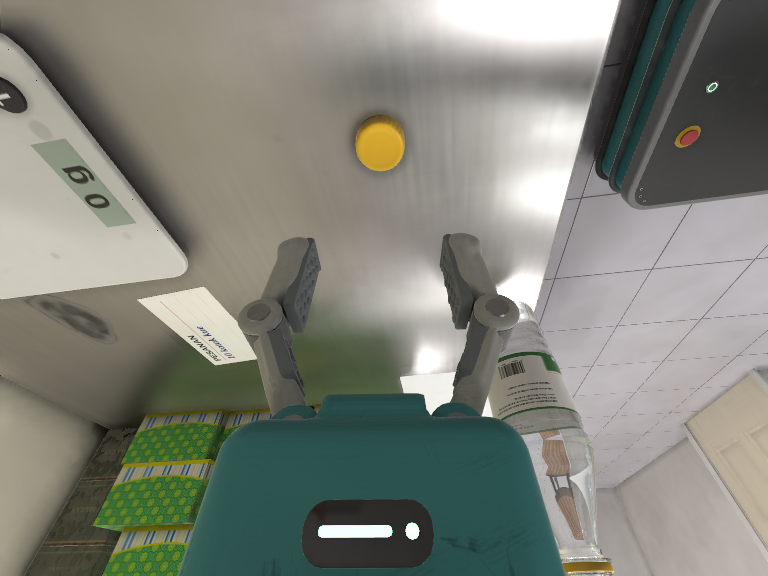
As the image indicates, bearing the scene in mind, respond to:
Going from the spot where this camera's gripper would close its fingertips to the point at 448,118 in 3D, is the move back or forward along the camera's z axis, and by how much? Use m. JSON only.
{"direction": "forward", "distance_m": 0.078}

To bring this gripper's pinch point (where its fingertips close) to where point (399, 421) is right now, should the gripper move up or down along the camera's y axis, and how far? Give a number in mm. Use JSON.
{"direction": "down", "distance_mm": 34}

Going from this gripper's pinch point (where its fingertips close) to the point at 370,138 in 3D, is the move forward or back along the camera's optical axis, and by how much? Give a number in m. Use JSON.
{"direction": "forward", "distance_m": 0.074}

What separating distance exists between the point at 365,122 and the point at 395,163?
3.0cm

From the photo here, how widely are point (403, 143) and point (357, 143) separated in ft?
0.093

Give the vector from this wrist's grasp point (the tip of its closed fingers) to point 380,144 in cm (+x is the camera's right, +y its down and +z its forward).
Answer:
(0.0, -7.9, 7.7)

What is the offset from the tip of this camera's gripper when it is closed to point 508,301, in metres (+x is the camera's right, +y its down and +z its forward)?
(0.038, 0.013, -0.026)

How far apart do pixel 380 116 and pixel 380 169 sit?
0.100 feet

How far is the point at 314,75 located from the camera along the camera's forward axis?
182 millimetres

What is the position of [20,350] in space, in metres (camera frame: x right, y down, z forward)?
(-0.433, 0.074, 0.380)

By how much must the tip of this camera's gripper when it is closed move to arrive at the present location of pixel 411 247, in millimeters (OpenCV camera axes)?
(25, -25, 151)

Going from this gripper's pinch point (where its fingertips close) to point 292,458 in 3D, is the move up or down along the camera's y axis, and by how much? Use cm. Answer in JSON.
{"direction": "down", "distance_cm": 3.8}

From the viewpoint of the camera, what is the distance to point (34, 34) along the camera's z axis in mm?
168

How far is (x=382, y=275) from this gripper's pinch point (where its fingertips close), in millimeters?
174

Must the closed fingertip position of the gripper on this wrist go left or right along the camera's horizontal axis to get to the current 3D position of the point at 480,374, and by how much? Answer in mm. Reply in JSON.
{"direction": "right", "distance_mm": 26}

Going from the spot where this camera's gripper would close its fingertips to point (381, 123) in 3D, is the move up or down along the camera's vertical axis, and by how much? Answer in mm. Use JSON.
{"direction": "up", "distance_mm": 88}

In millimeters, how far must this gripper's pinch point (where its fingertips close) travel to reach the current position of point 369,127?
111

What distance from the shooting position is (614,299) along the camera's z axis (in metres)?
1.505

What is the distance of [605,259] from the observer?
4.359 ft

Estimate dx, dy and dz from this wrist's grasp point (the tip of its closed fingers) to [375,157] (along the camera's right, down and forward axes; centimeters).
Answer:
(-0.4, -7.4, 8.3)
